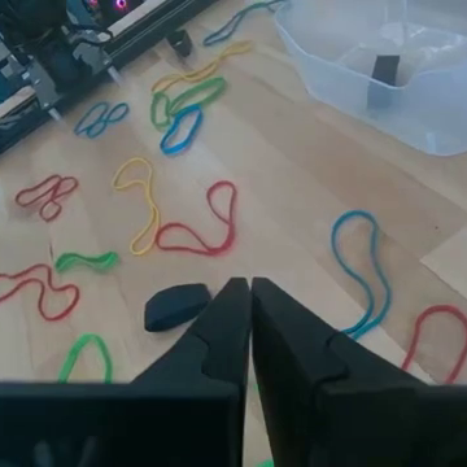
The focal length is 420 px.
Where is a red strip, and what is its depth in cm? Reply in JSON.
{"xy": [17, 276], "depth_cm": 43.5}
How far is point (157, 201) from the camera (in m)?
0.413
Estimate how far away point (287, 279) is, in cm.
29.9
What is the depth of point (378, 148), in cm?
33.8
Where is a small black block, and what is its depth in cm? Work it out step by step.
Position in the image: (175, 305)
Edges: (144, 319), (208, 290)
Span in the image = sqrt((208 - 144)^2 + (319 - 290)^2) = 70 px
Physical span: about 5.1 cm
Depth = focal length * physical span / span in the image = 420 * 5.1 / 70 = 30.6 cm
